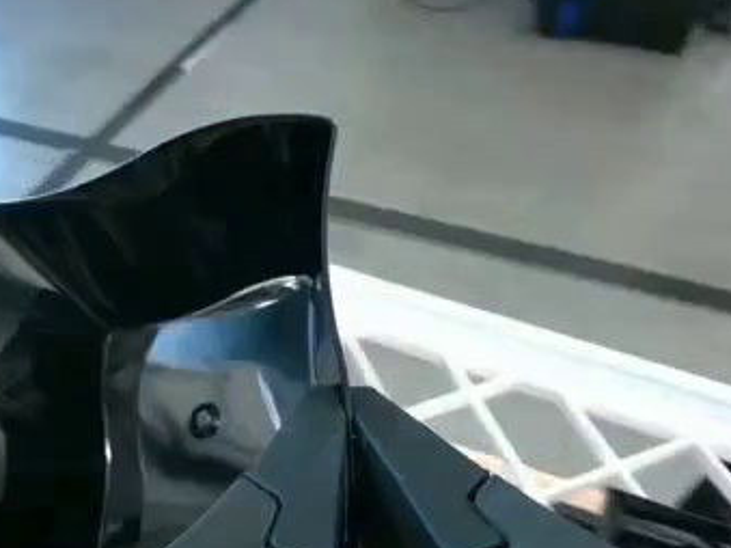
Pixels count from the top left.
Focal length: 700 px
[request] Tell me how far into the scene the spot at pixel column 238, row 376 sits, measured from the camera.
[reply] It's about 13.6 centimetres away.
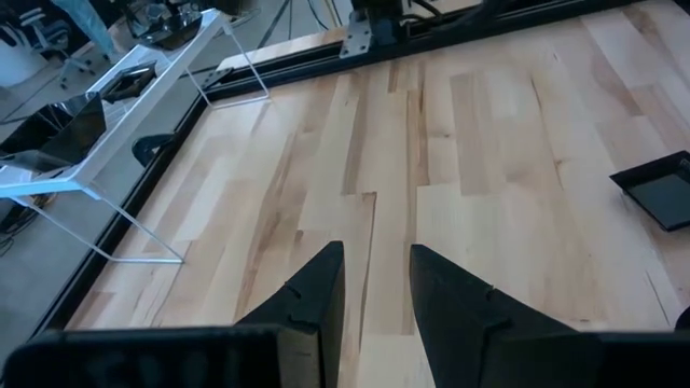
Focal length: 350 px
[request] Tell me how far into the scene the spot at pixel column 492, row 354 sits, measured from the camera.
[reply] It's about 5.9 centimetres away.
